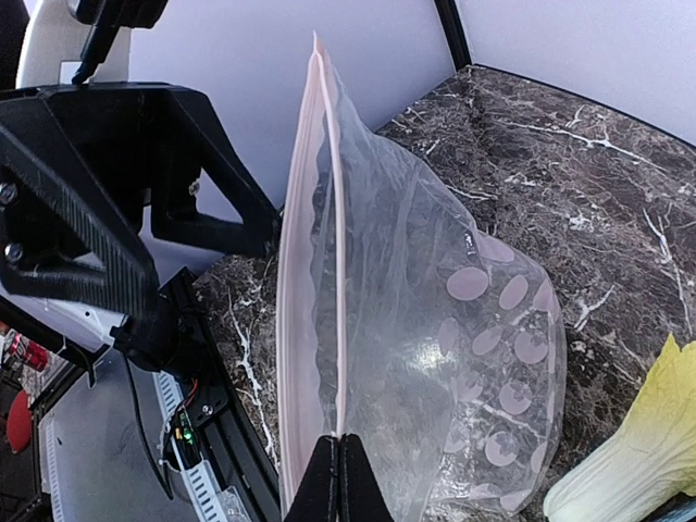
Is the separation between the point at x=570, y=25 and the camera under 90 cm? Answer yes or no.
Yes

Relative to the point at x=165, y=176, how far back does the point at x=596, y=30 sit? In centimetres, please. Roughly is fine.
26

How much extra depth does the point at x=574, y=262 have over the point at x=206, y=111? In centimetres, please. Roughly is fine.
23

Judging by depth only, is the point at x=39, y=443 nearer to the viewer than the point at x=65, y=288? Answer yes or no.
No

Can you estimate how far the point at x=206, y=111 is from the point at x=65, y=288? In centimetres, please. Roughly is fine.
8

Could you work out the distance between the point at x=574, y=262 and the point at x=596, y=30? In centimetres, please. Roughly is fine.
38

